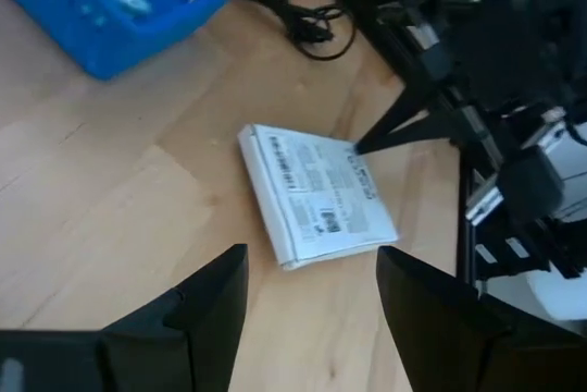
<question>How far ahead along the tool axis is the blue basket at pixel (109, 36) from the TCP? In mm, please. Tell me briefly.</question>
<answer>The blue basket: 66 mm.</answer>
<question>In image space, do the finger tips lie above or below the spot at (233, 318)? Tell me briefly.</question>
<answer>In the camera image, the finger tips are above the spot at (233, 318).</answer>
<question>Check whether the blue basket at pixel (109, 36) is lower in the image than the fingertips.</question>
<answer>No.</answer>
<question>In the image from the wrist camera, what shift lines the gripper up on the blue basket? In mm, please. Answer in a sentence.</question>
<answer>Move 79 mm to the left and 70 mm up to align with the blue basket.</answer>
